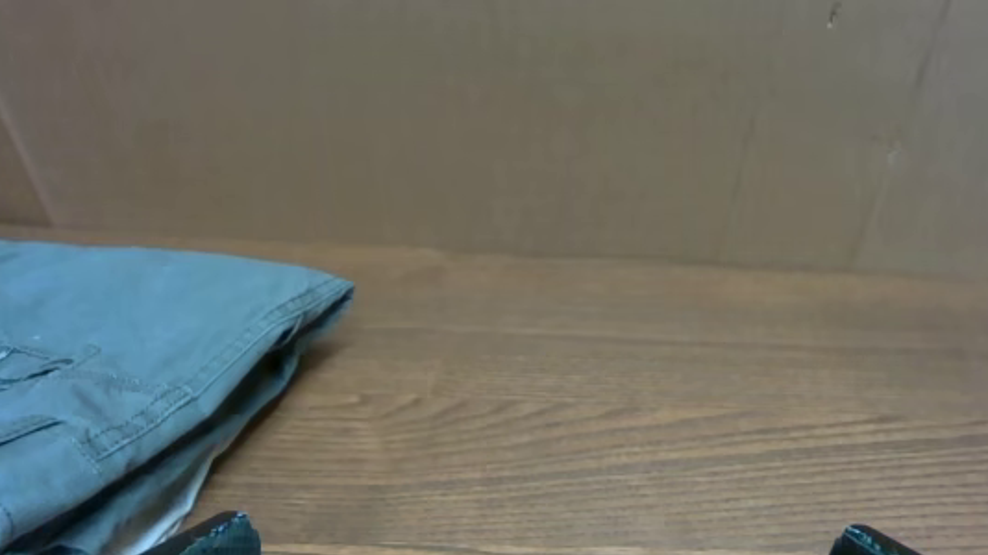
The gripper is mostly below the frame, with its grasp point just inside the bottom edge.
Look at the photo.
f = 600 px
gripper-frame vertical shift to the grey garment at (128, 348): down by 65 mm
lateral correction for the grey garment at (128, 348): left
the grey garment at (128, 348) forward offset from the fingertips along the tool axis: 194 mm
